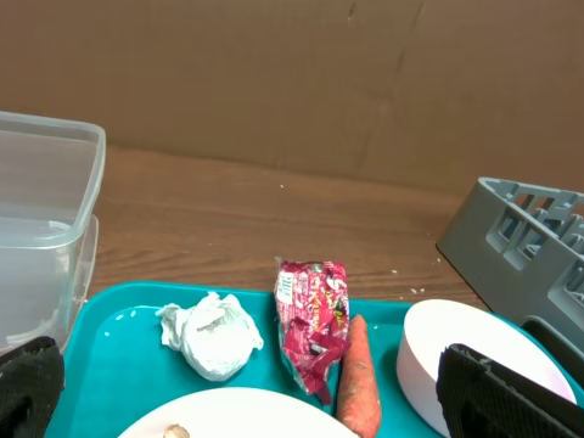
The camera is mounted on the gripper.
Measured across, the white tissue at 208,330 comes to 2.2in.
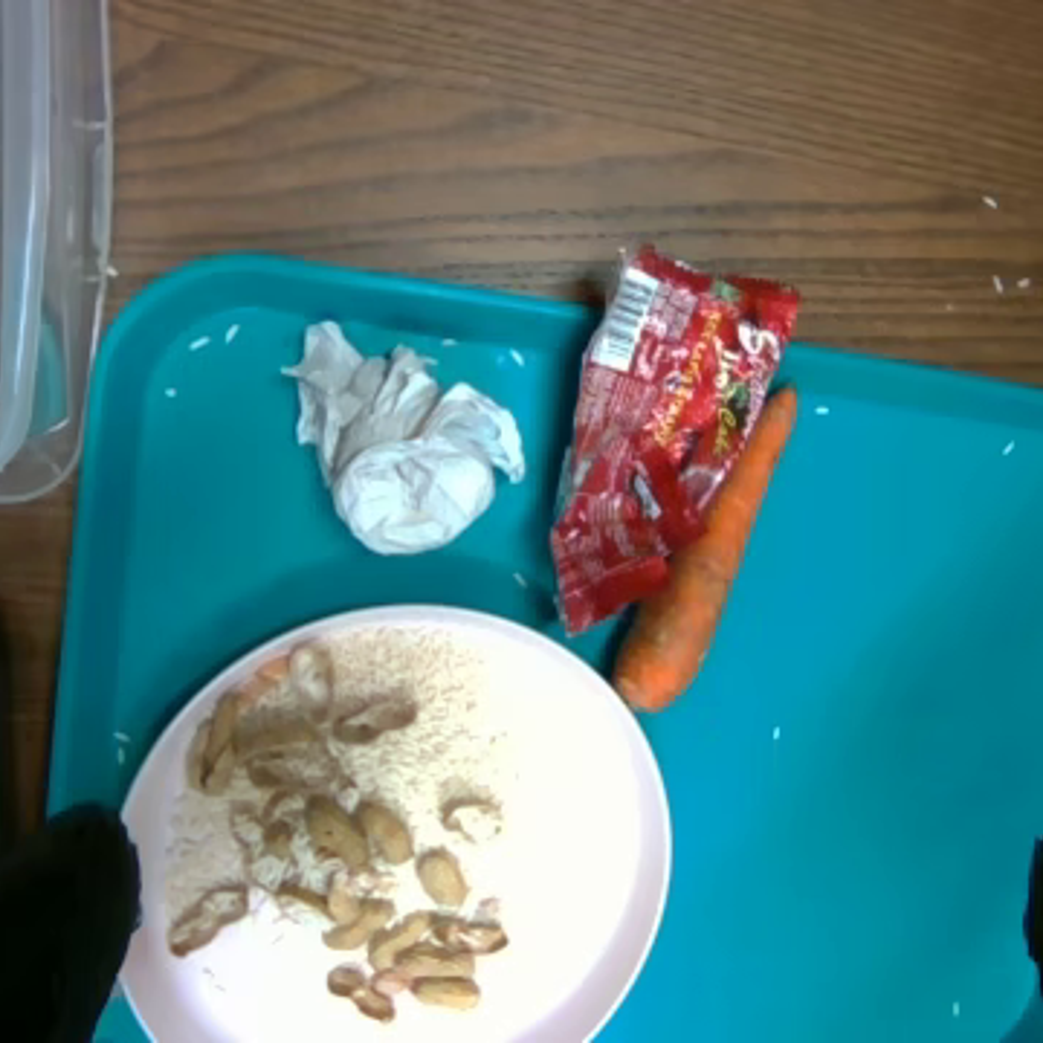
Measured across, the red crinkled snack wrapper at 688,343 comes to 2.3in.
